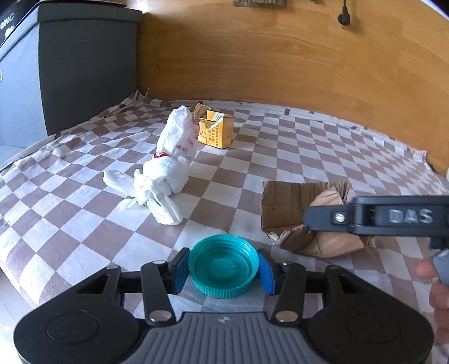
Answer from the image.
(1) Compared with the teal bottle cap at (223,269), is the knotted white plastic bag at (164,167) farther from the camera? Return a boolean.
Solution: True
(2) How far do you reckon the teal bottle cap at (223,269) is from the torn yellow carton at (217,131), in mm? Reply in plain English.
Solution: The Euclidean distance from the teal bottle cap at (223,269) to the torn yellow carton at (217,131) measures 249 mm.
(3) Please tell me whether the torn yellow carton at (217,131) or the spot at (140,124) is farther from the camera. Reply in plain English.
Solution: Ranking the torn yellow carton at (217,131) and the spot at (140,124) by depth, the farther comes out as the spot at (140,124).
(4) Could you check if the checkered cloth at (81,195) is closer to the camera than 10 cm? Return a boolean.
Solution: False
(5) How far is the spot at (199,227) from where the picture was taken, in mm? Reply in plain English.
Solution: The spot at (199,227) is at a depth of 191 mm.
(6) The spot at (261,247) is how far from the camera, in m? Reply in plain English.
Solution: The depth of the spot at (261,247) is 0.174 m.
